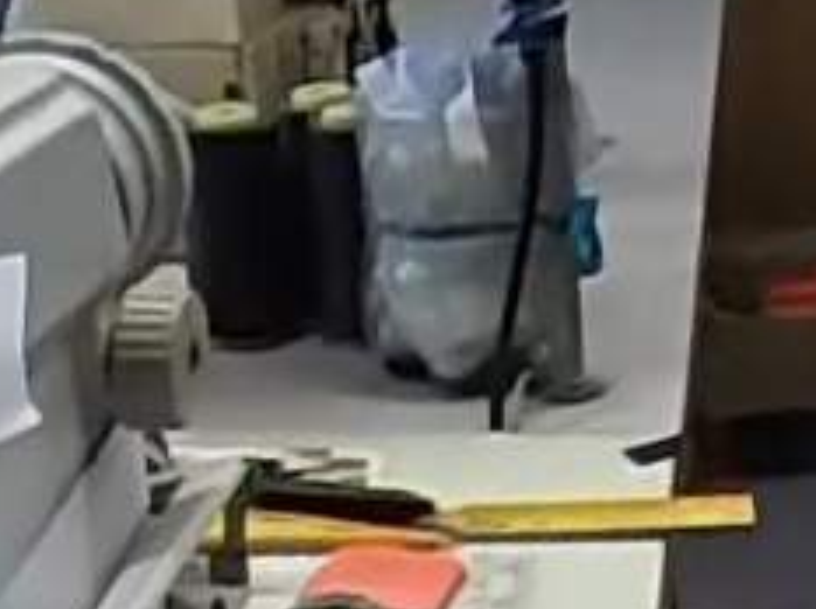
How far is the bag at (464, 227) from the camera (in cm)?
89.8
